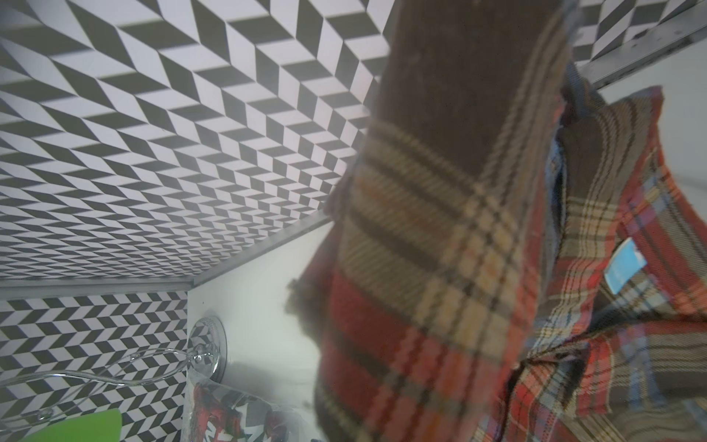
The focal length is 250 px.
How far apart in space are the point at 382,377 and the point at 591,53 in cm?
33.6

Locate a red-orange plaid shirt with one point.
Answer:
(459,268)

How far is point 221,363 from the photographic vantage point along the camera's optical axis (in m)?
0.559

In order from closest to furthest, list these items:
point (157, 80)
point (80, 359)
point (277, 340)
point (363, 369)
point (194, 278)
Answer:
point (363, 369) < point (157, 80) < point (277, 340) < point (80, 359) < point (194, 278)

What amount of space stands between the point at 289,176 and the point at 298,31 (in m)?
0.191

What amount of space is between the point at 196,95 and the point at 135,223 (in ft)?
0.944

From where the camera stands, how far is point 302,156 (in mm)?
313

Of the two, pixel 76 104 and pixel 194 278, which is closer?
pixel 76 104

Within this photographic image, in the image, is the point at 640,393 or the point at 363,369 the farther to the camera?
the point at 640,393

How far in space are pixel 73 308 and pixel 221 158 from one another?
578 mm

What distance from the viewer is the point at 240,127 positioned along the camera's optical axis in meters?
0.250

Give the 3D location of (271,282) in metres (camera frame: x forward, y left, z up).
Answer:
(0.497, 0.175, -0.108)

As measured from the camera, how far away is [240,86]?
0.675 feet

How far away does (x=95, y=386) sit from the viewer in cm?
54.7

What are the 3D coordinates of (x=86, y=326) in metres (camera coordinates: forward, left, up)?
(0.550, 0.608, -0.211)

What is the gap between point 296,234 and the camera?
477 mm

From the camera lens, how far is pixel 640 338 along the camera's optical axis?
208 millimetres

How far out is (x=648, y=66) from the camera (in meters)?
0.226
